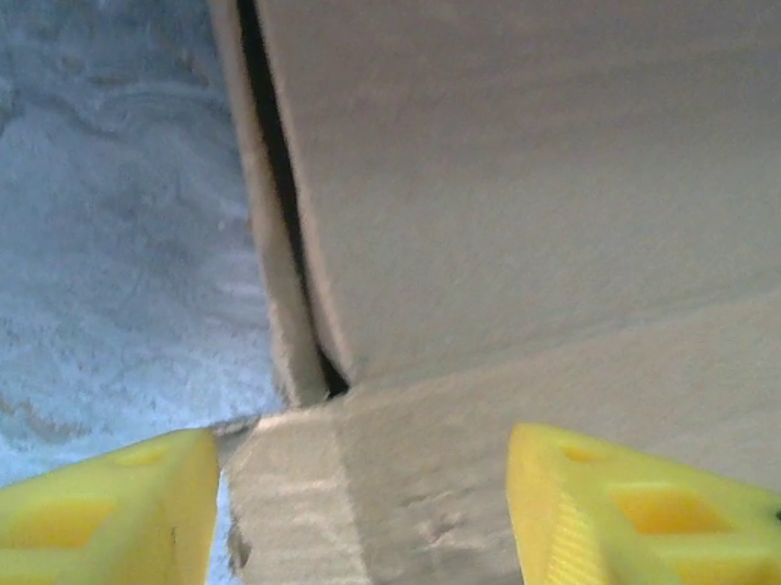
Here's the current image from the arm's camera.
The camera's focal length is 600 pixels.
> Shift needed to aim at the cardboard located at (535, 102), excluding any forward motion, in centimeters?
6.4 cm to the right; 2.3 cm up
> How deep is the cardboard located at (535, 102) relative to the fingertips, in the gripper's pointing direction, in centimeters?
14.5 cm
